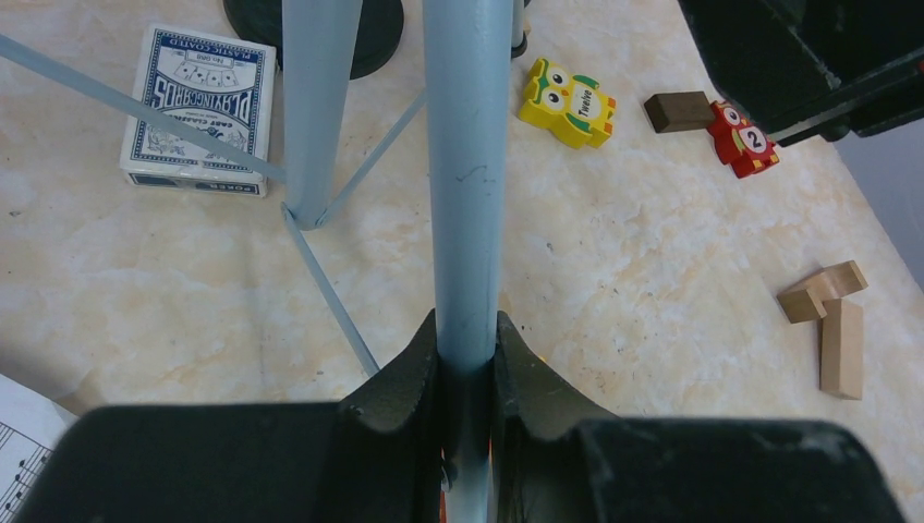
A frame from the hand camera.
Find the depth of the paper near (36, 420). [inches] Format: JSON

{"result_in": 7.3}

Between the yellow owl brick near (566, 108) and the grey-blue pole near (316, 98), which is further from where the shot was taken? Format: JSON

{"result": "yellow owl brick"}

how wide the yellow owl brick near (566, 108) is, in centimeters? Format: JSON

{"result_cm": 6.9}

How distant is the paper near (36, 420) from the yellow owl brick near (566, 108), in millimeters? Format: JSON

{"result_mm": 336}

